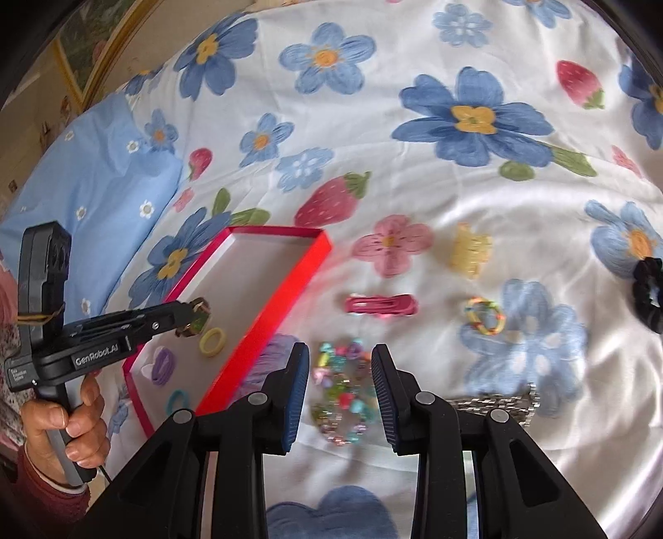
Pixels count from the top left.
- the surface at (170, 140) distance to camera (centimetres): 56.3
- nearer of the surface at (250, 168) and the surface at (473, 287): surface at (473, 287)
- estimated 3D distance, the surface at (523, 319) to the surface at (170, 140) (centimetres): 89.4
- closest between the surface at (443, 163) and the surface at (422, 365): surface at (422, 365)
